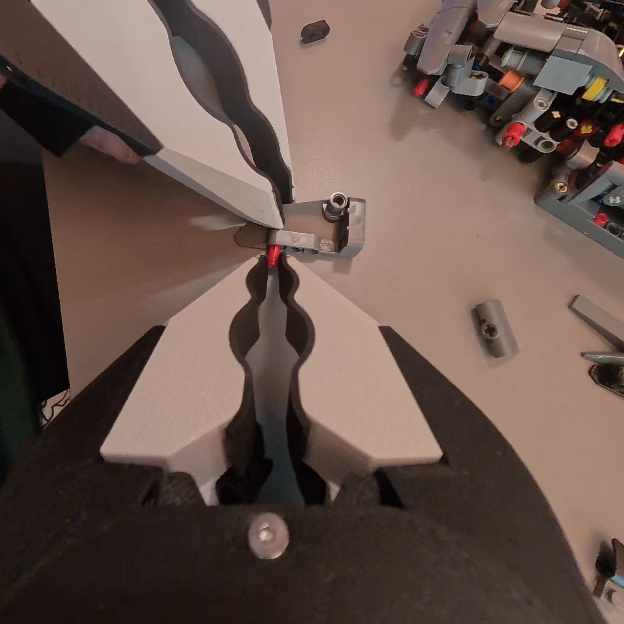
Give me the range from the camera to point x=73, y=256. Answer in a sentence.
Point x=73, y=256 sits 13.7 cm from the camera.
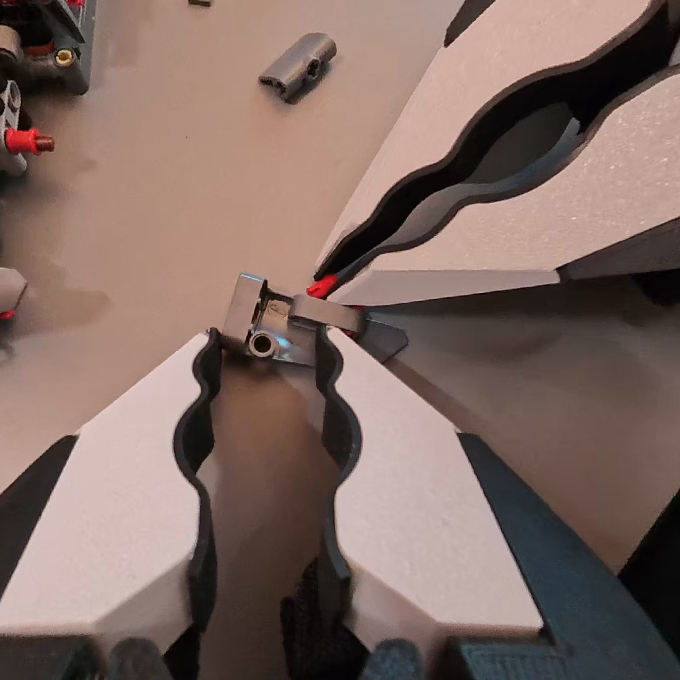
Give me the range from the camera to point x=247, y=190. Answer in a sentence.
Point x=247, y=190 sits 16.7 cm from the camera.
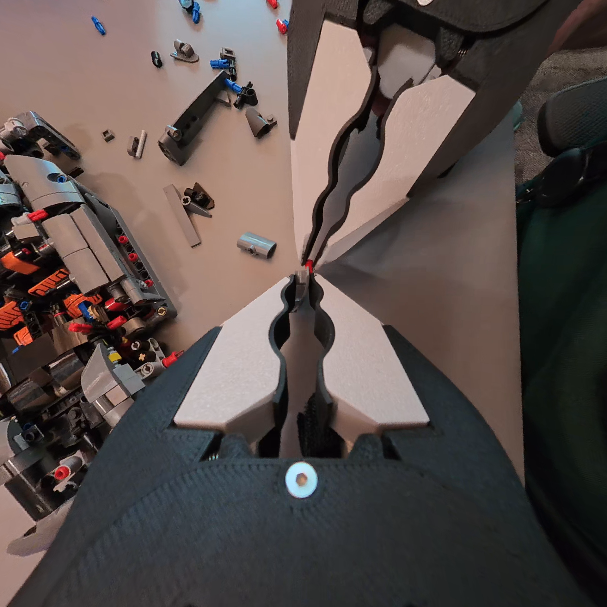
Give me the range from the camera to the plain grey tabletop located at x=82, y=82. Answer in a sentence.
The plain grey tabletop located at x=82, y=82 sits 22.2 cm from the camera.
